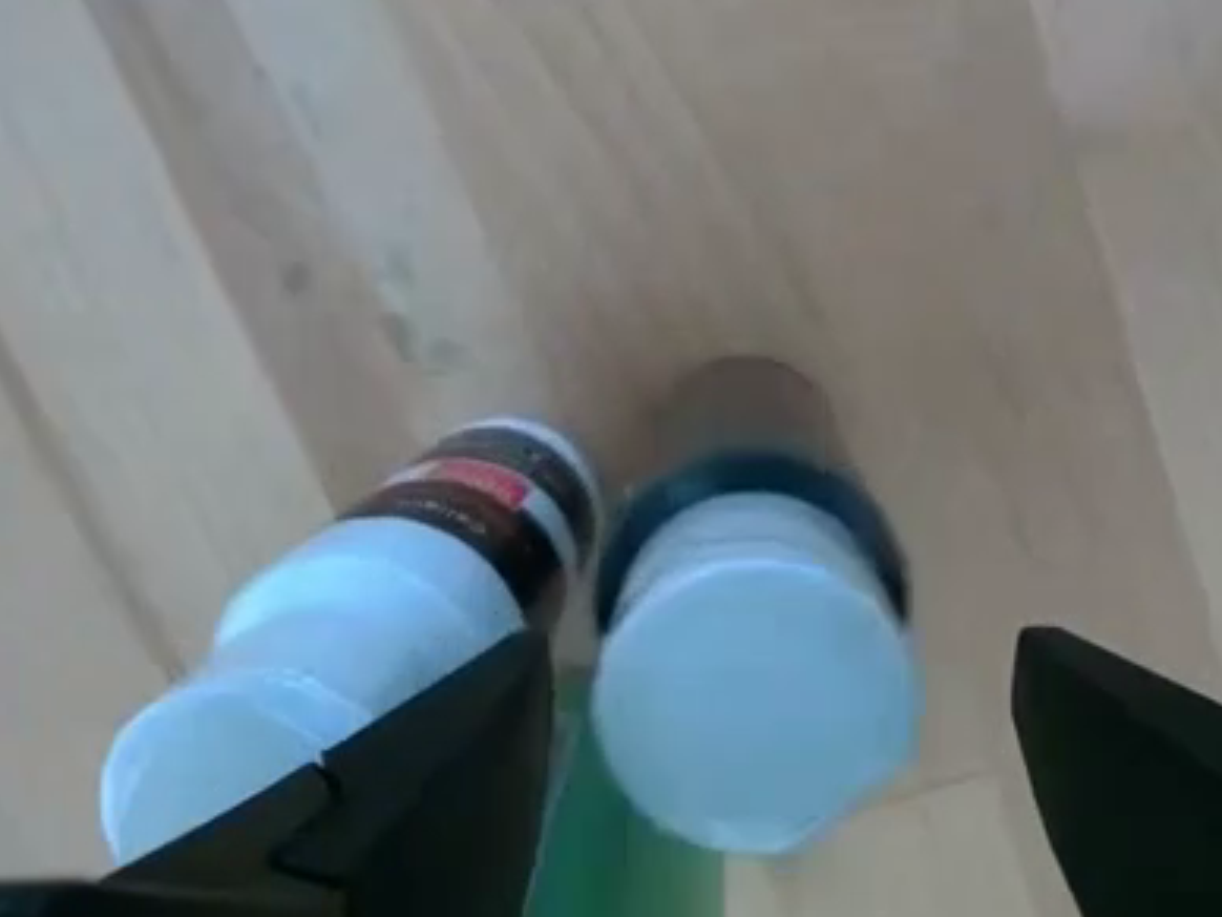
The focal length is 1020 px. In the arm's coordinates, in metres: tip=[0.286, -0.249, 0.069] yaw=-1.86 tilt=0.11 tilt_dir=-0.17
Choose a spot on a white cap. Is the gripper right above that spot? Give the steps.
White cap: at (754, 701)
Where the gripper would land: (776, 664)
Error right in the picture ~ -0.004 m
Error up in the picture ~ 0.008 m, after correcting for the viewing angle (in raw pixels, the point is below the landing spot)
Picture right, in the arm's axes = (cos(yaw), sin(yaw)) = (cos(-1.86), sin(-1.86)) = (-0.285, -0.958)
Picture up, in the arm's axes = (-sin(yaw), cos(yaw)) = (0.958, -0.285)
Move = error right * picture right + error up * picture up = -0.004 * (-0.285, -0.958) + 0.008 * (0.958, -0.285) = (0.009, 0.002) m
Target = tip + move = (0.286, -0.249) + (0.009, 0.002) = (0.295, -0.247) m
Distance to move = sqrt(0.009**2 + 0.002**2) = 0.009 m
Lined up (within 0.02 m)? 0.009 < 0.02, so yes
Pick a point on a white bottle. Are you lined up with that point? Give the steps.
White bottle: at (445, 565)
Where the gripper would land: (776, 664)
Error right in the picture ~ -0.035 m
Error up in the picture ~ 0.010 m
Picture right, in the arm's axes = (cos(yaw), sin(yaw)) = (cos(-1.86), sin(-1.86)) = (-0.285, -0.958)
Picture up, in the arm's axes = (-sin(yaw), cos(yaw)) = (0.958, -0.285)
Move = error right * picture right + error up * picture up = -0.035 * (-0.285, -0.958) + 0.010 * (0.958, -0.285) = (0.020, 0.031) m
Target = tip + move = (0.286, -0.249) + (0.020, 0.031) = (0.306, -0.218) m
Distance to move = sqrt(0.020**2 + 0.031**2) = 0.037 m
Lined up (within 0.02 m)? 0.037 >= 0.02, so no
